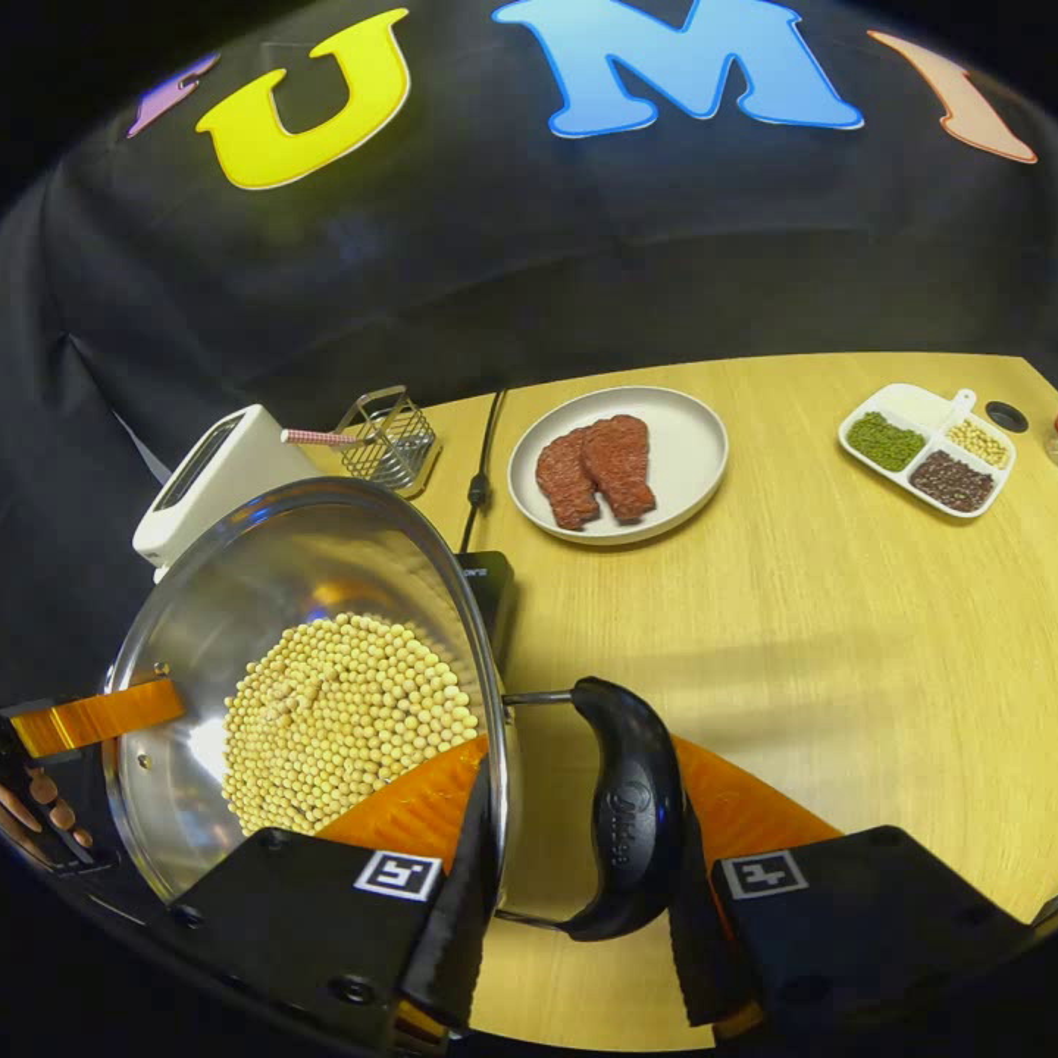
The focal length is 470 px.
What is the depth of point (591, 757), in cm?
28.6
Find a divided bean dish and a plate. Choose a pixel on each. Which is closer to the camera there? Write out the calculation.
Divided bean dish: at (910, 406), depth ≈ 37.9 cm
Plate: at (688, 445), depth ≈ 43.9 cm
Comparison: 37.9 < 43.9
Closer to the camera: divided bean dish
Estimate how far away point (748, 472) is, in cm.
40.7
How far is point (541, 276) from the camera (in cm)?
46.8
